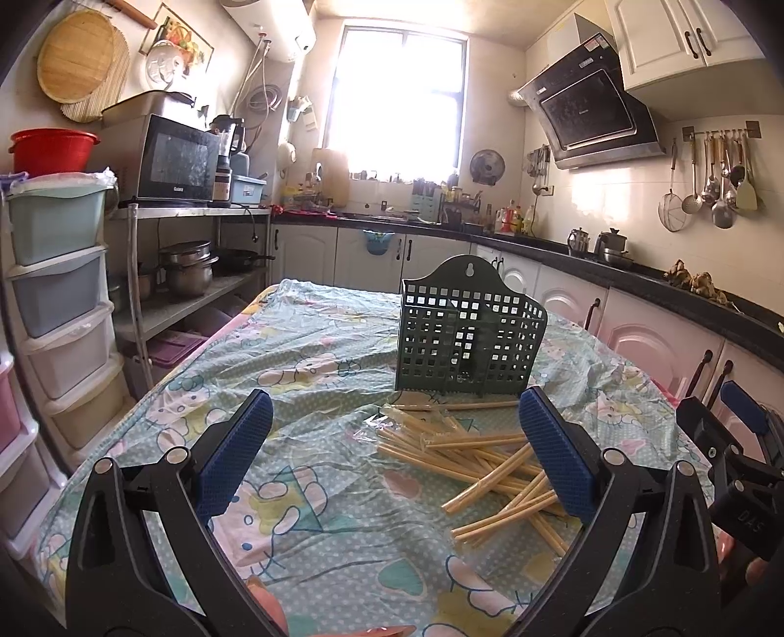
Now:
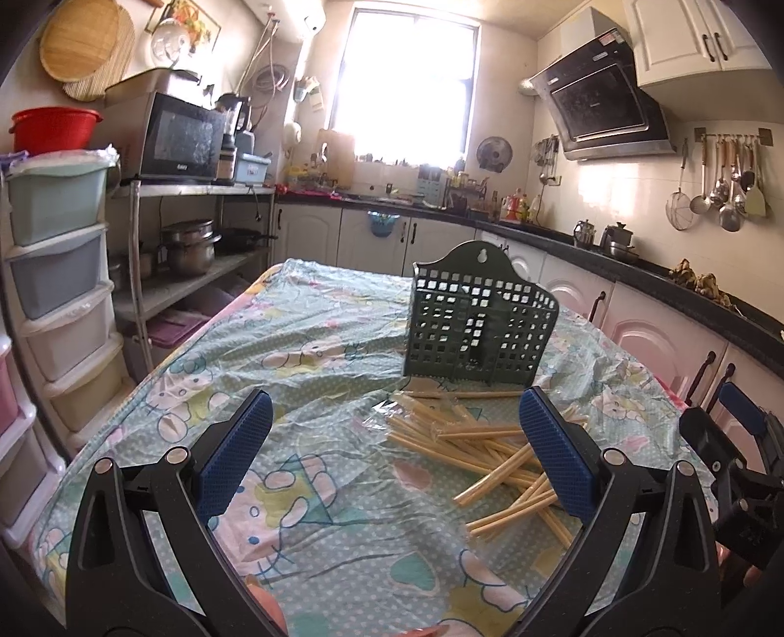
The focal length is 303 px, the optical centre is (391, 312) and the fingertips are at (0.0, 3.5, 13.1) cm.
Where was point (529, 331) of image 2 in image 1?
[520, 342]
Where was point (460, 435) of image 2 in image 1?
[450, 445]
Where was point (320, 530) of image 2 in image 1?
[310, 537]
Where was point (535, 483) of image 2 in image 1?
[525, 490]
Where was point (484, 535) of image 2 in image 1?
[472, 540]
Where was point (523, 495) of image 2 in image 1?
[513, 501]
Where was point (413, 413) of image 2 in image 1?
[404, 425]
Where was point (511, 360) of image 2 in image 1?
[502, 371]
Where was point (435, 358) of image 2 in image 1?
[426, 372]
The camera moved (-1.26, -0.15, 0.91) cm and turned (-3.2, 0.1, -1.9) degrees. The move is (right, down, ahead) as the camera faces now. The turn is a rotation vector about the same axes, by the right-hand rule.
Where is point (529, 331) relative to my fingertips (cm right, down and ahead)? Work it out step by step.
Same point in image 1: (520, 342)
Lens distortion: too large to triangulate
Depth ≈ 33.2 cm
Right of the camera ≈ 16.4 cm
Down from the camera ≈ 2.3 cm
From the fingertips = (right, down, depth) − fingertips = (16.4, 2.3, 33.2) − (0.0, 3.5, 13.1) = (16.4, -1.2, 20.1) cm
Between the fingers? no
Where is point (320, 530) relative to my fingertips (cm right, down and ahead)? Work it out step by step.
Same point in image 1: (310, 537)
Lens distortion: too large to triangulate
Depth ≈ 15.3 cm
Right of the camera ≈ -4.6 cm
Down from the camera ≈ 14.1 cm
From the fingertips = (right, down, depth) − fingertips = (-4.6, 14.1, 15.3) − (0.0, 3.5, 13.1) = (-4.6, 10.6, 2.2) cm
Between the fingers? no
